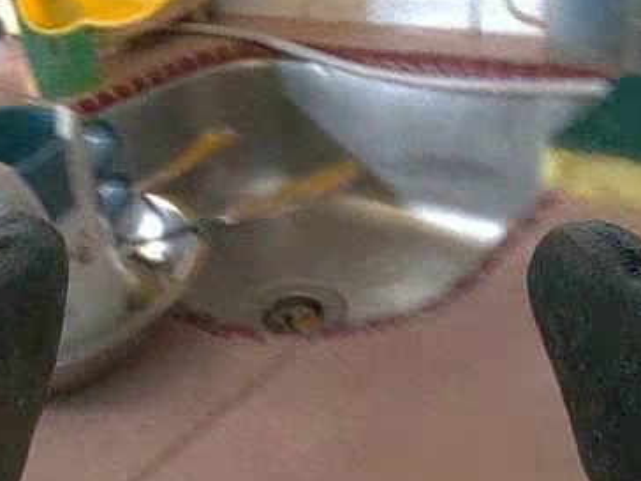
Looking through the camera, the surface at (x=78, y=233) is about 24.6 cm away.
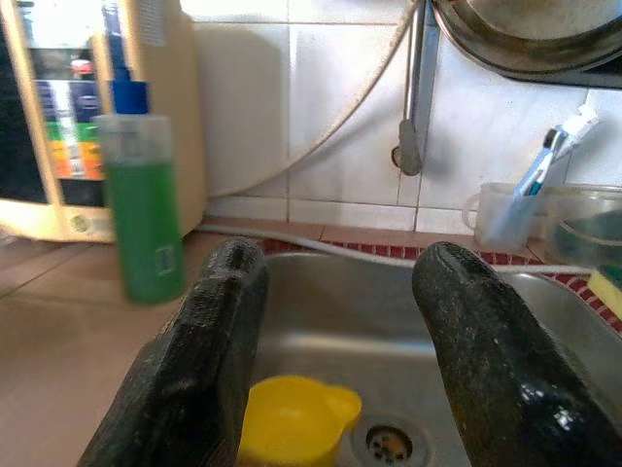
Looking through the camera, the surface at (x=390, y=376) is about 51.0 cm away.
